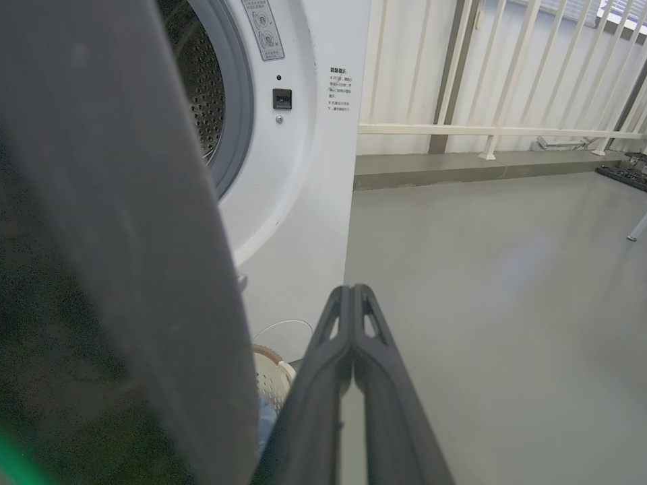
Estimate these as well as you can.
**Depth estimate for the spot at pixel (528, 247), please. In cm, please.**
102

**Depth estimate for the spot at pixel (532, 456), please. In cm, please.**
48

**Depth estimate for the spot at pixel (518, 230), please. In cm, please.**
111

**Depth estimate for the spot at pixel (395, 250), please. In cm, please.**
97

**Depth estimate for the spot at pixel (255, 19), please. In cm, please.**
33

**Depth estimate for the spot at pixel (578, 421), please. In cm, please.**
53

